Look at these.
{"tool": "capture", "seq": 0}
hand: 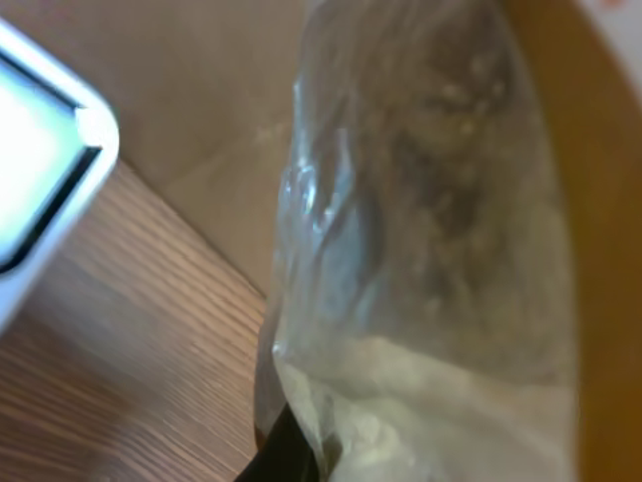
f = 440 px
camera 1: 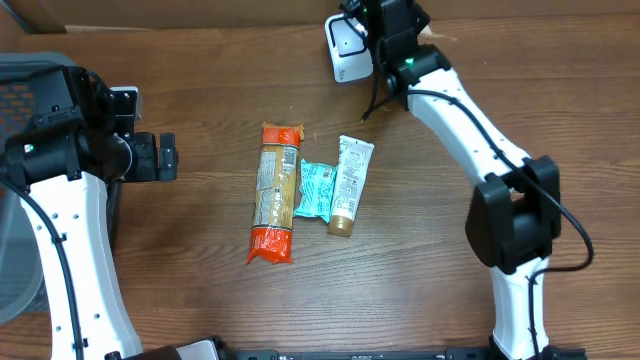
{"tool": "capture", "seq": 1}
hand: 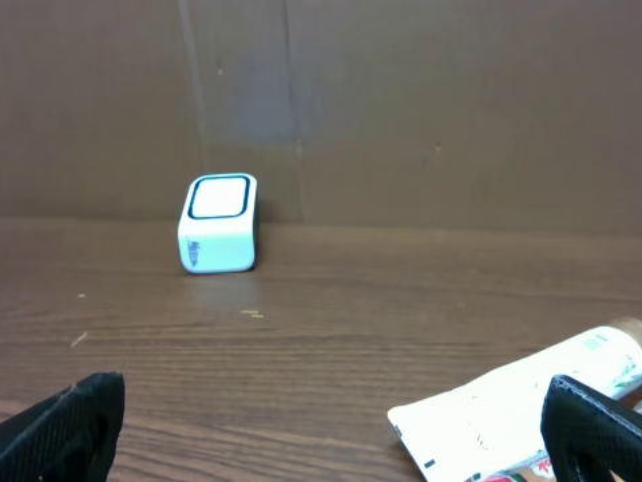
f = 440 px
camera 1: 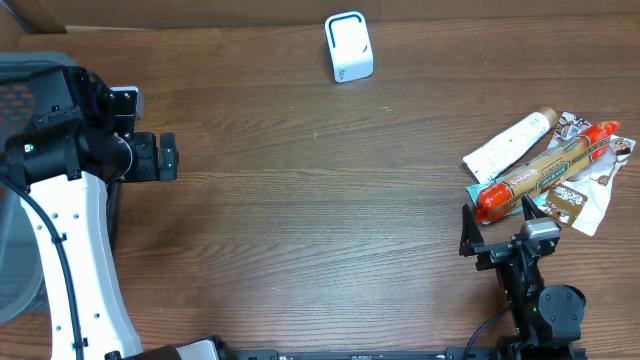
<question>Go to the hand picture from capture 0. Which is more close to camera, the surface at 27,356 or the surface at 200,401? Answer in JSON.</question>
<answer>{"estimate": "surface at 27,356"}</answer>
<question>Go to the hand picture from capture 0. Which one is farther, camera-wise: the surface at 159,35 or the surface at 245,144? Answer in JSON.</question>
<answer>{"estimate": "surface at 245,144"}</answer>
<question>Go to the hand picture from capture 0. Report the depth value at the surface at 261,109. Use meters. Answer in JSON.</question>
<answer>{"estimate_m": 0.251}</answer>
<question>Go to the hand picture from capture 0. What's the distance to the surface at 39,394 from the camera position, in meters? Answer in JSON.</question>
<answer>{"estimate_m": 0.238}</answer>
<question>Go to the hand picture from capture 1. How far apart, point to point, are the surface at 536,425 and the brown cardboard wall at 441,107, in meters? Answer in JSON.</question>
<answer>{"estimate_m": 0.404}</answer>
